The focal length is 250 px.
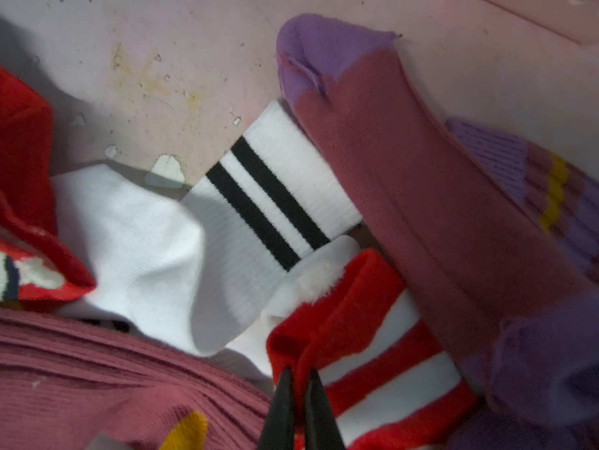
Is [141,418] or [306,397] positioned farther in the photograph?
[141,418]

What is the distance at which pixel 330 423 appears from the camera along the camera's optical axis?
6.6 cm

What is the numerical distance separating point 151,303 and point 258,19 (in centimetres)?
14.6

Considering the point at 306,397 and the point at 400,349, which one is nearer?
the point at 306,397

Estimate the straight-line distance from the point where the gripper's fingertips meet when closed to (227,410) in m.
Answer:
0.055

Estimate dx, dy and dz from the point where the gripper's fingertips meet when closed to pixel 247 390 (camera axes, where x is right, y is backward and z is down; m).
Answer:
(-0.024, -0.028, 0.023)

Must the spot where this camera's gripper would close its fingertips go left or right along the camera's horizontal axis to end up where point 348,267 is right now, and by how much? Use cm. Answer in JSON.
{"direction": "right", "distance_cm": 2.4}

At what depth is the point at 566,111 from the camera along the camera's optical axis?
0.141 meters

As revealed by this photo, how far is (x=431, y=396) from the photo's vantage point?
106 millimetres

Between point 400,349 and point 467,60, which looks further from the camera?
point 467,60

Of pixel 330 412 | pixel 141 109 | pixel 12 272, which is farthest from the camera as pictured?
pixel 141 109

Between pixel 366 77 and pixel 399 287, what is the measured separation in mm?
89

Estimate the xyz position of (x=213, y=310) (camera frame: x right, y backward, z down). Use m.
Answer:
(-0.041, -0.118, 0.038)

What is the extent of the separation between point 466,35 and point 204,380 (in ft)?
0.704

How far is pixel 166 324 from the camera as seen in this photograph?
4.28 inches

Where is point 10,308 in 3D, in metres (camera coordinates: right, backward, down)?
(-0.129, -0.107, 0.034)

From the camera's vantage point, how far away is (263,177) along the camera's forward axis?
13.4 centimetres

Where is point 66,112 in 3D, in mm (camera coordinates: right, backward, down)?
(-128, -136, -57)

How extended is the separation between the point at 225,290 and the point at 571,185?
0.180 m

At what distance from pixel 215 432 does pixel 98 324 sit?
0.077 metres

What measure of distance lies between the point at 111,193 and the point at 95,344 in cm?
6.7

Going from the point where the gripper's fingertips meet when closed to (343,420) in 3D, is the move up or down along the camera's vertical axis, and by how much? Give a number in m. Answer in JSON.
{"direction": "down", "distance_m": 0.023}

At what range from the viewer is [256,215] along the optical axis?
0.439 feet

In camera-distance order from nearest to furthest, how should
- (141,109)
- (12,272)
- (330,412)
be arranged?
1. (330,412)
2. (12,272)
3. (141,109)

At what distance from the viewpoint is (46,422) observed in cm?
9.8

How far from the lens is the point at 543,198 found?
128mm

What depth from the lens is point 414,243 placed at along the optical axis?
0.113 metres
